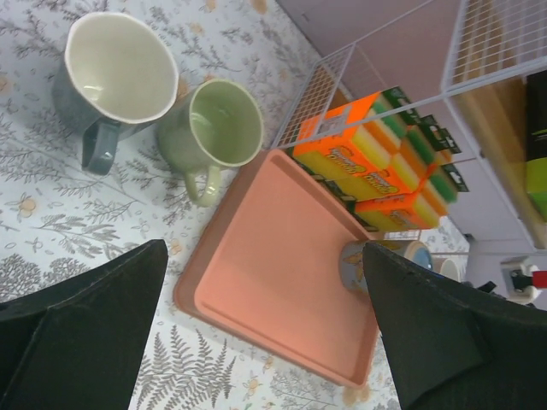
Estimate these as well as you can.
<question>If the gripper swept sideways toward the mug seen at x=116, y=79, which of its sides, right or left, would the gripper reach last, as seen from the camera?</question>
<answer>left</answer>
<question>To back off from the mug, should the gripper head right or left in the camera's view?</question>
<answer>right</answer>
